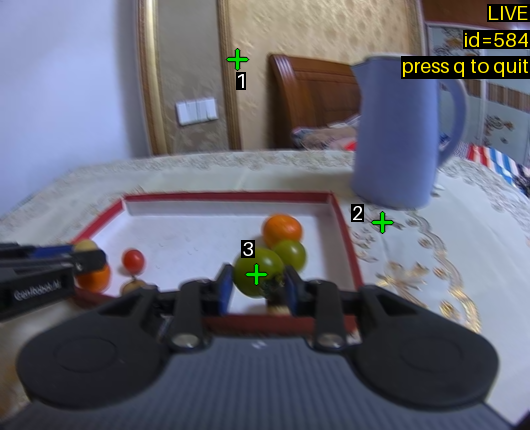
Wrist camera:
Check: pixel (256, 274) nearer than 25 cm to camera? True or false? true
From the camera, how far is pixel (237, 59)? The depth is 101.3 cm.
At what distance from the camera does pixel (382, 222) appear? The depth is 30.3 cm.
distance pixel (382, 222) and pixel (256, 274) I'd say 24.0 cm.
